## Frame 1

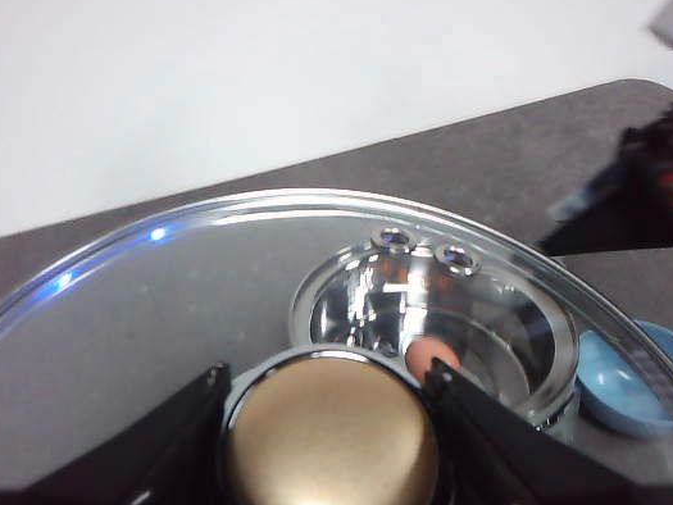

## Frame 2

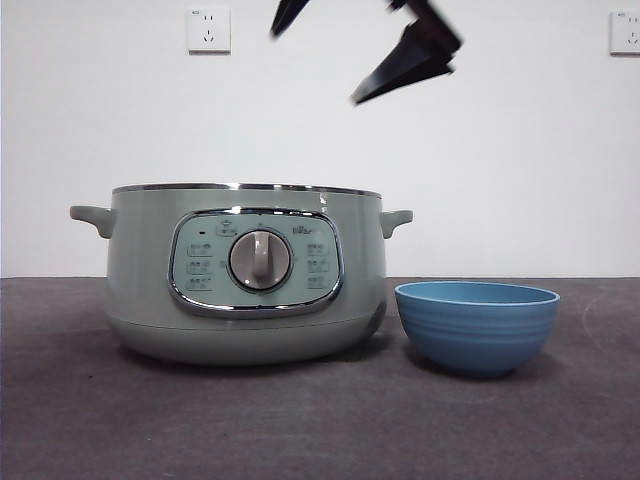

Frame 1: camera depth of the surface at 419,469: 99 millimetres.
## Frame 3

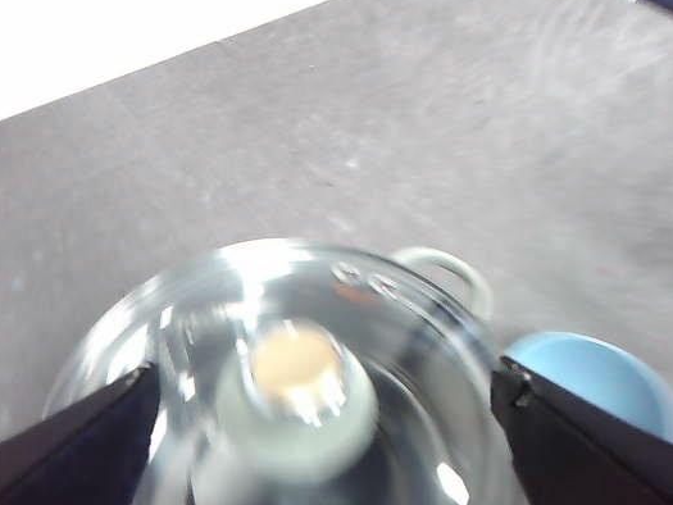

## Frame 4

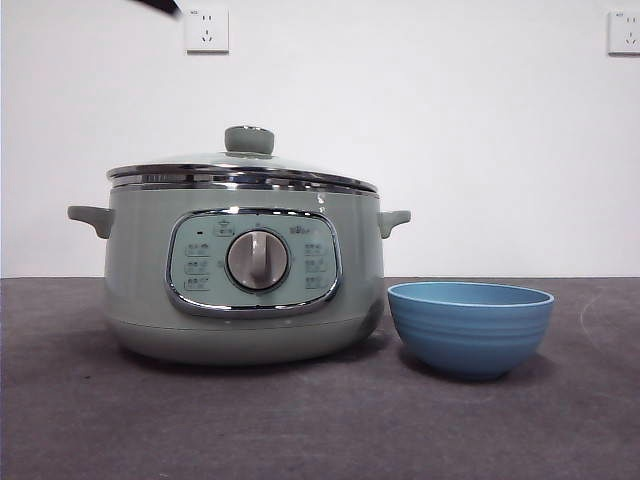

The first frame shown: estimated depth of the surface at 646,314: 659 millimetres.
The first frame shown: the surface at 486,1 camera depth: 962 millimetres.
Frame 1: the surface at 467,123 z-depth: 1051 millimetres.
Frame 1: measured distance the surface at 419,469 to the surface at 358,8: 877 millimetres.
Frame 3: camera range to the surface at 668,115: 689 millimetres.
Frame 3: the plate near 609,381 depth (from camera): 422 millimetres.
